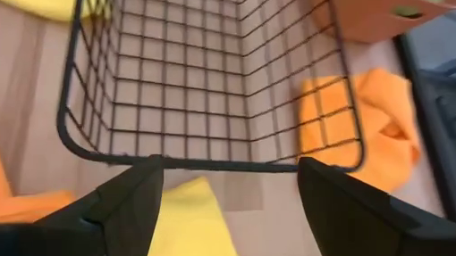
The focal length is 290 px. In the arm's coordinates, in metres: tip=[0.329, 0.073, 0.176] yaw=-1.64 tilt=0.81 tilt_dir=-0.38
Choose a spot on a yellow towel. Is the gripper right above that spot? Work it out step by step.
Yellow towel: at (191, 250)
Going straight down, the gripper lands at: (156, 208)
Gap right in the picture ≈ 0.030 m
Gap up in the picture ≈ -0.035 m
Picture right, in the arm's axes = (cos(yaw), sin(yaw)) = (cos(-1.64), sin(-1.64)) = (-0.069, -0.998)
Picture up, in the arm's axes = (-sin(yaw), cos(yaw)) = (0.998, -0.069)
Move = gap right * picture right + gap up * picture up = 0.030 * (-0.069, -0.998) + (-0.035) * (0.998, -0.069) = (-0.037, -0.028) m
Goal = tip + move = (0.329, 0.073) + (-0.037, -0.028) = (0.292, 0.045) m
Length of the move = sqrt((-0.037)^2 + (-0.028)^2) = 0.046 m
Lined up (within 0.02 m)? 0.046 >= 0.02, so no
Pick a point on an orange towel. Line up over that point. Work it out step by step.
Orange towel: at (380, 87)
Going straight down, the gripper lands at: (156, 208)
Gap right in the picture ≈ 0.252 m
Gap up in the picture ≈ 0.144 m
Picture right, in the arm's axes = (cos(yaw), sin(yaw)) = (cos(-1.64), sin(-1.64)) = (-0.069, -0.998)
Picture up, in the arm's axes = (-sin(yaw), cos(yaw)) = (0.998, -0.069)
Move = gap right * picture right + gap up * picture up = 0.252 * (-0.069, -0.998) + 0.144 * (0.998, -0.069) = (0.126, -0.261) m
Goal = tip + move = (0.329, 0.073) + (0.126, -0.261) = (0.455, -0.188) m
Length of the move = sqrt(0.126^2 + (-0.261)^2) = 0.290 m
Already lined up (within 0.02 m)? 0.290 >= 0.02, so no
